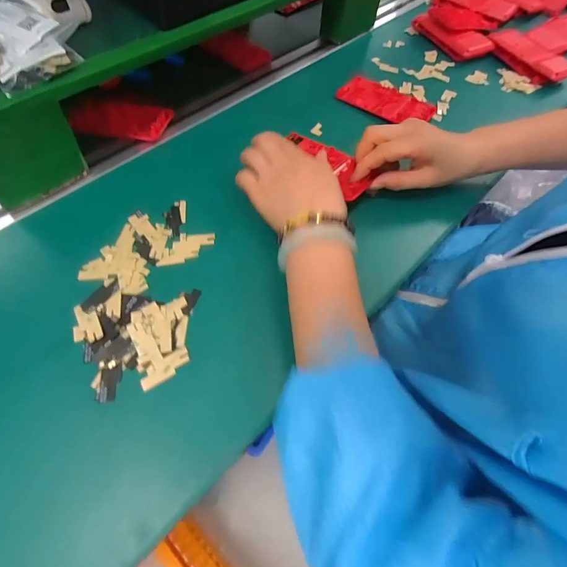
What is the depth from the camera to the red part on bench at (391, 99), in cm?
48.2
